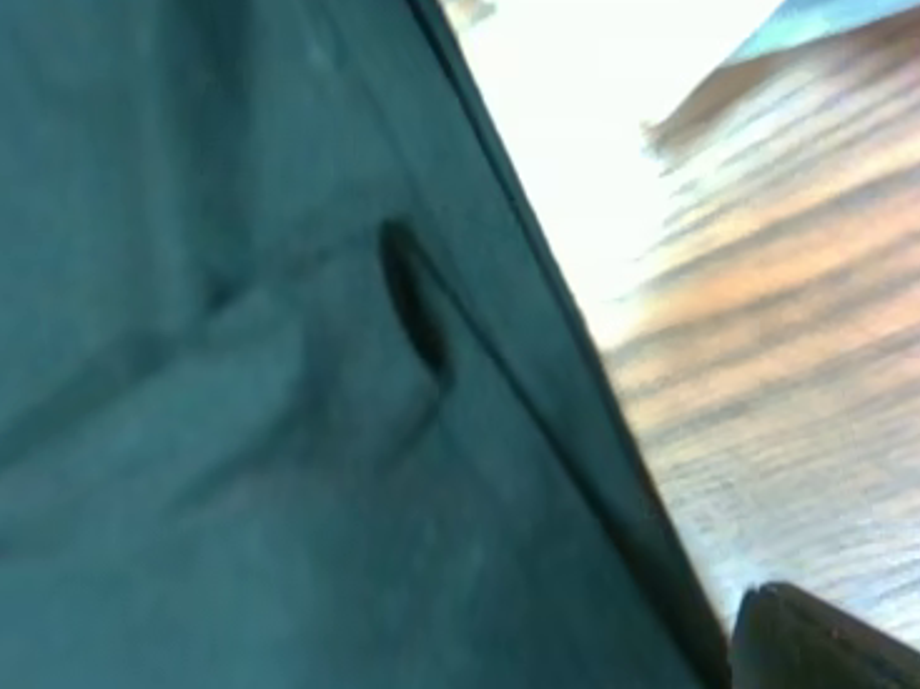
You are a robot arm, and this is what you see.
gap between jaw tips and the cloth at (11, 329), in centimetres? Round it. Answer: approximately 15 cm
